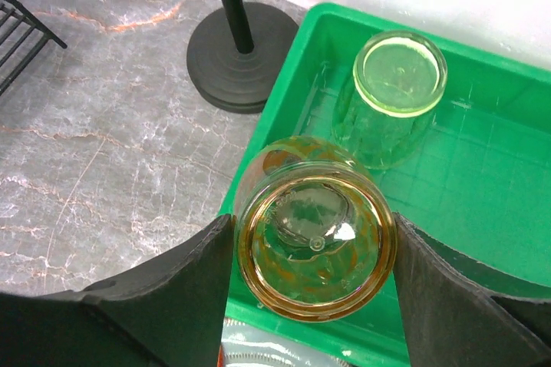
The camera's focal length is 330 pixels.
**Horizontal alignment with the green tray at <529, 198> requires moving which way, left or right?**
Right.

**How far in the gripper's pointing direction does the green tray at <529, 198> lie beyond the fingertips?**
9.3 cm.

